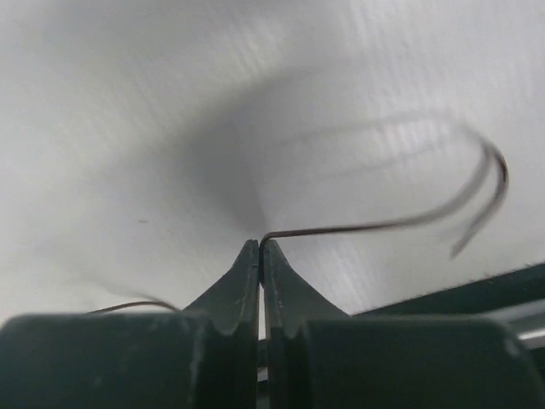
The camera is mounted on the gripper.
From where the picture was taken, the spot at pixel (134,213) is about 16 centimeters away.
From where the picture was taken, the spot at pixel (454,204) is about 14 centimeters away.
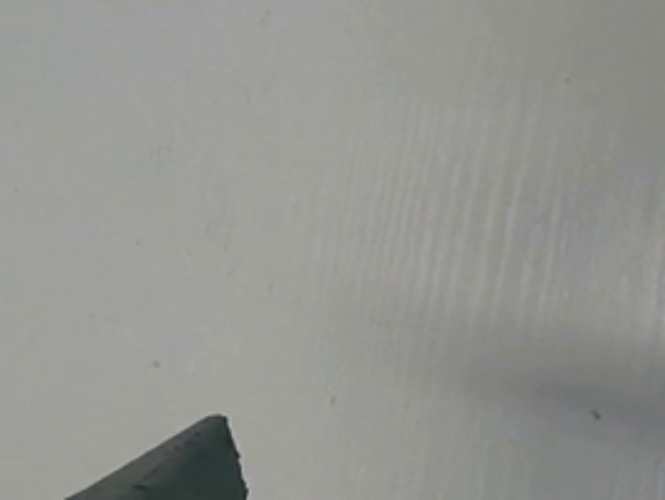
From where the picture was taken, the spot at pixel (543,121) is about 24 centimeters away.
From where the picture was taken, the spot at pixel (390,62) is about 26 centimeters away.
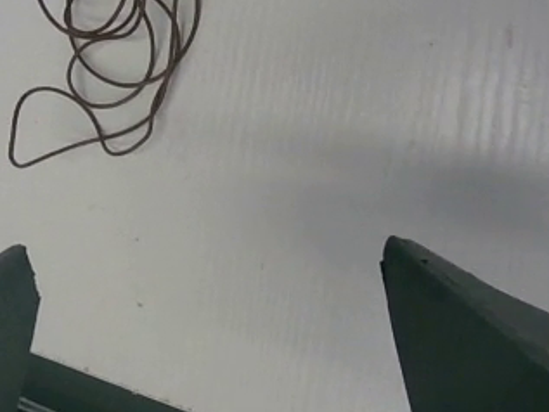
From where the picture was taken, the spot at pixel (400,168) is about 24 centimeters away.
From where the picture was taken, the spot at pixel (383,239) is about 25 centimeters away.
